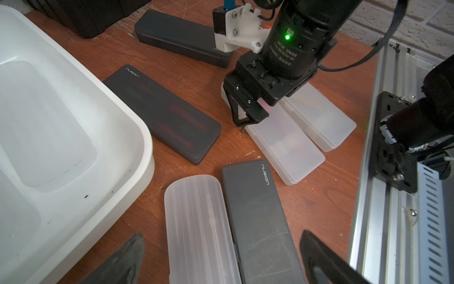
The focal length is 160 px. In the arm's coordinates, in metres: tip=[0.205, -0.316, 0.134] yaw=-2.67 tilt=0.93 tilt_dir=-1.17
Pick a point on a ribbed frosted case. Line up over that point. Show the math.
Ribbed frosted case: at (196, 228)
Going straight down, the gripper lands at: (215, 233)
Gap right in the image: about -0.023 m
Gap up in the image: about 0.005 m
Image right, in the arm's axes = (cos(yaw), sin(yaw)) = (cos(-2.67), sin(-2.67)) = (-0.891, -0.454)
Image up, in the arm's axes = (-sin(yaw), cos(yaw)) = (0.454, -0.891)
Move = gap right * image right + gap up * image up = -0.023 * (-0.891, -0.454) + 0.005 * (0.454, -0.891) = (0.023, 0.006) m
Goal = tip + move = (0.205, -0.316) + (0.023, 0.006) = (0.228, -0.310) m
Distance to move = sqrt(0.023^2 + 0.006^2) = 0.024 m
Lined up before the move (within 0.02 m)? 0.024 >= 0.02, so no
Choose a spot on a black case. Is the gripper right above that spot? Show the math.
Black case: at (260, 221)
Going straight down, the gripper lands at: (215, 233)
Gap right in the image: about 0.055 m
Gap up in the image: about 0.013 m
Image right, in the arm's axes = (cos(yaw), sin(yaw)) = (cos(-2.67), sin(-2.67)) = (-0.891, -0.454)
Image up, in the arm's axes = (-sin(yaw), cos(yaw)) = (0.454, -0.891)
Move = gap right * image right + gap up * image up = 0.055 * (-0.891, -0.454) + 0.013 * (0.454, -0.891) = (-0.043, -0.037) m
Goal = tip + move = (0.205, -0.316) + (-0.043, -0.037) = (0.162, -0.353) m
Distance to move = sqrt((-0.043)^2 + (-0.037)^2) = 0.057 m
Lined up (within 0.02 m)? 0.057 >= 0.02, so no
